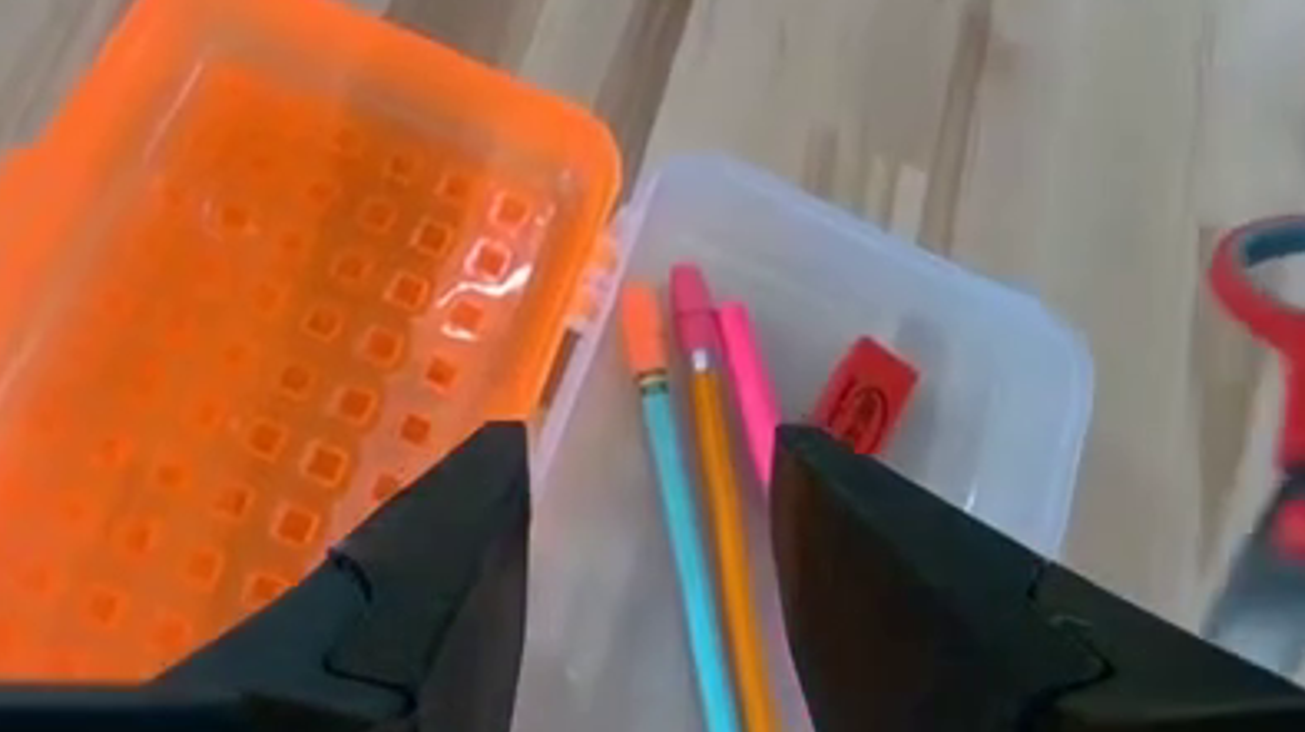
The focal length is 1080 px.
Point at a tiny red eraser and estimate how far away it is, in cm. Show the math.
Pixel: (869, 392)
Edges: (833, 375), (900, 417)
Span in pixels = sqrt((900 - 833)**2 + (417 - 375)**2) = 79 px
Real span ~ 2.3 cm
Distance = focal length * real span / span in pixels = 1080 * 2.3 / 79 = 31.4 cm
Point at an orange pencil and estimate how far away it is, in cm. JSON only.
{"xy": [683, 286], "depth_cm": 30.2}
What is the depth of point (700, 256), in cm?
30.1
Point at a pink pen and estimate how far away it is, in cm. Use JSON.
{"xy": [736, 326], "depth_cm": 29.9}
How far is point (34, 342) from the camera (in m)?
0.274
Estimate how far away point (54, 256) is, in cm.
28.0
